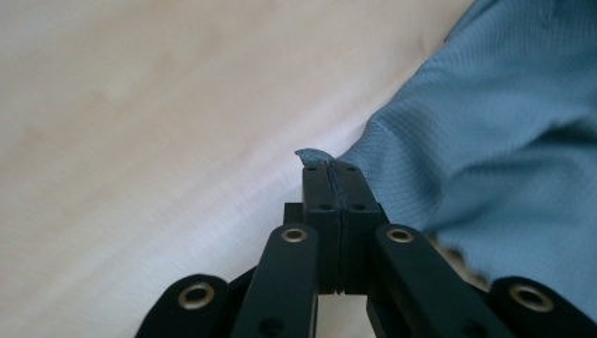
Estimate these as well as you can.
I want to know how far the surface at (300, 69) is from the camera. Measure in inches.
7.5 inches
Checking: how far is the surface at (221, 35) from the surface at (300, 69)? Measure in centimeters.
6.4 centimeters
